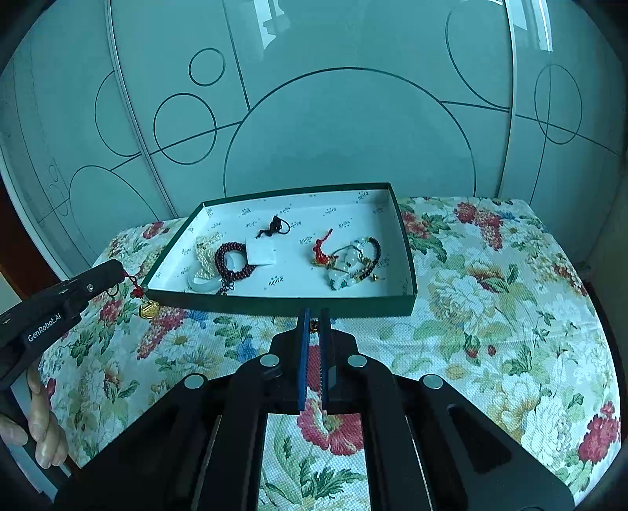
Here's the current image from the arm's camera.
Q1. What's the camera's distance to the shallow rectangular box? Report lengths in centimeters. Reply in plain English.
A1. Estimated at 27.5 centimetres.

Q2. I'm about to grab the small white card. How wide is it? Report lengths in centimeters. Reply in plain English.
A2. Approximately 4.0 centimetres.

Q3. If I'm looking through this camera, how far away is the round gold charm at x=149, y=309? Report lengths in centimeters. Reply in plain English.
A3. Around 27.7 centimetres.

